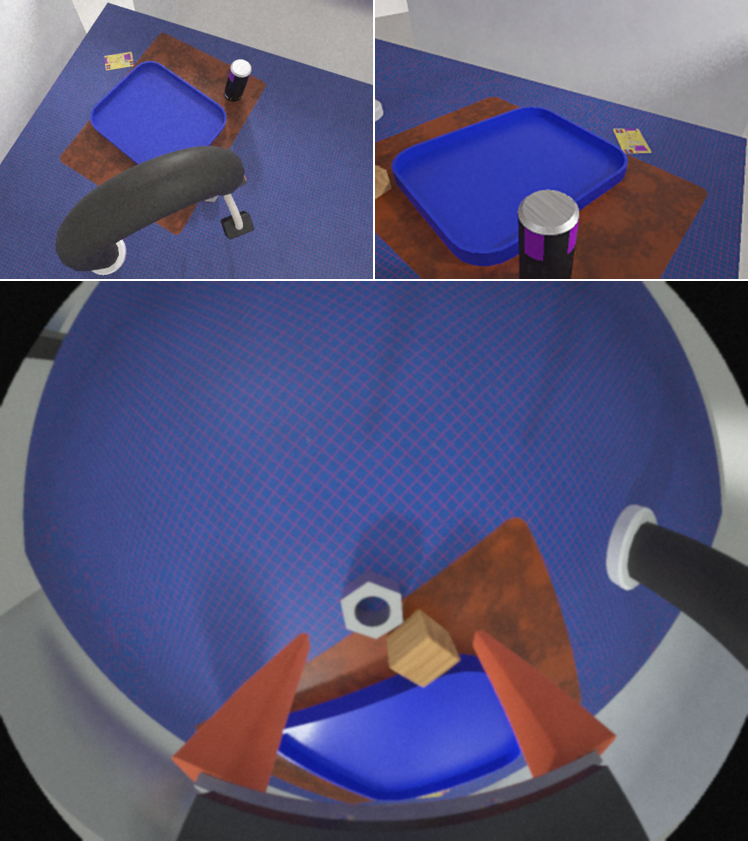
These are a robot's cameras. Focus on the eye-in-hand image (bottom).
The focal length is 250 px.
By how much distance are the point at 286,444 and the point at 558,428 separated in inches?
7.94

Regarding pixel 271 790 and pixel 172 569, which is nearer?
pixel 172 569

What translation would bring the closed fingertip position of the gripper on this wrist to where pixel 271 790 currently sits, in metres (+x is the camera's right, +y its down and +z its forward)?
(-0.284, 0.570, 0.300)

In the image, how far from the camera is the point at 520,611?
0.627 feet

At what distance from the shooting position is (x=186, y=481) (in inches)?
5.80

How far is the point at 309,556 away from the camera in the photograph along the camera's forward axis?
170mm

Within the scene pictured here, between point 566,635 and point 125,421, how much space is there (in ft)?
1.59

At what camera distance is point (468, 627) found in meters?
0.19

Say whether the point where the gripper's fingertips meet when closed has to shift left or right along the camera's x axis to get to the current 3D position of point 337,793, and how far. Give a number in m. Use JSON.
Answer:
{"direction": "left", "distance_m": 0.082}

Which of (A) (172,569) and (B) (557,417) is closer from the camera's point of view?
(B) (557,417)

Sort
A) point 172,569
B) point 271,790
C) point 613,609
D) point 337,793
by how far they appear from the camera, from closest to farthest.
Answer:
point 172,569, point 613,609, point 337,793, point 271,790

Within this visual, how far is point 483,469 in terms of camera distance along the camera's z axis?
0.497ft

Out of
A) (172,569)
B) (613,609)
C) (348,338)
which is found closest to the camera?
(348,338)

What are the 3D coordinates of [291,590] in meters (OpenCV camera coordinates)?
(-0.061, 0.022, 0.179)

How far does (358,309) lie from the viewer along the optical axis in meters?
0.11

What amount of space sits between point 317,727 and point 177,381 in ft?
1.19

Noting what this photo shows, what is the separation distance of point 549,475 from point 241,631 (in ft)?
0.93

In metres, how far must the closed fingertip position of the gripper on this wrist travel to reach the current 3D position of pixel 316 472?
0.11

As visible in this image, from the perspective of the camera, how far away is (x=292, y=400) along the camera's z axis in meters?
0.13

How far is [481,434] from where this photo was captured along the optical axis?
0.14 m

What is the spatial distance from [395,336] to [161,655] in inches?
15.12

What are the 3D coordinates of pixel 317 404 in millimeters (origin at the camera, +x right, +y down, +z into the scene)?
(-35, -100, 135)

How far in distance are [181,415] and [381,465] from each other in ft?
0.53

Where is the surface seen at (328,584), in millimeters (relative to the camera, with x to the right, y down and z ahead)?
(-32, 16, 178)

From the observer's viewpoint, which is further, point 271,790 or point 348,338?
point 271,790

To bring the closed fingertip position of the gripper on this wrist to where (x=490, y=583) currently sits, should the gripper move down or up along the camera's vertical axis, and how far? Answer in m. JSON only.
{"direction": "up", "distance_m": 0.027}

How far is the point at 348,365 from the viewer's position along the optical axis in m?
0.13
